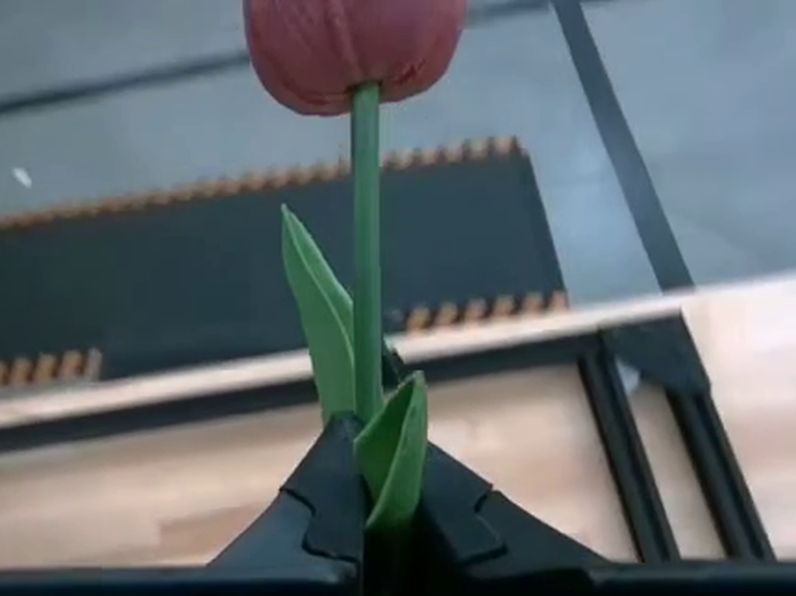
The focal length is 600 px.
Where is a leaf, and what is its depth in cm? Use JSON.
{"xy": [393, 437], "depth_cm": 9.0}
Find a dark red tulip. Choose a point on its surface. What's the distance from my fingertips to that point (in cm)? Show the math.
Where the fingertips would meet: at (379, 434), depth ≈ 10.9 cm
Dark red tulip: at (328, 45), depth ≈ 9.3 cm
Ahead = object depth - fingertip depth = 9.3 - 10.9 = -1.6 cm
Right of the fingertips ≈ -0.9 cm
Down from the fingertips ≈ -6.3 cm
Total distance = √(ahead² + right² + down²) = √((-1.6)² + (-0.9)² + (-6.3)²) = 6.6 cm
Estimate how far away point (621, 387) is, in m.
0.417
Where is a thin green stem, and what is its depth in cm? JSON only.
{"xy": [365, 113], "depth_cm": 9.9}
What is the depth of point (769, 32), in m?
1.526
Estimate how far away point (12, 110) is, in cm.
174.6
